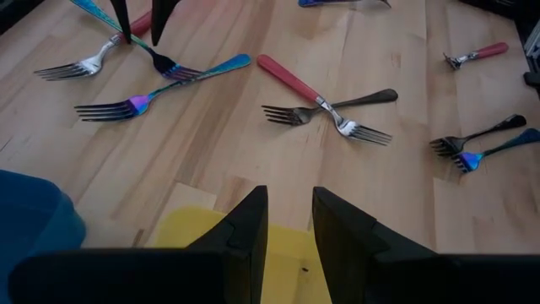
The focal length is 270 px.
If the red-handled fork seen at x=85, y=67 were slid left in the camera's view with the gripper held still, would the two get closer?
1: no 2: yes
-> 1: no
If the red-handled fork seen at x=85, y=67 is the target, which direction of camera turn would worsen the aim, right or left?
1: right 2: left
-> 1: right
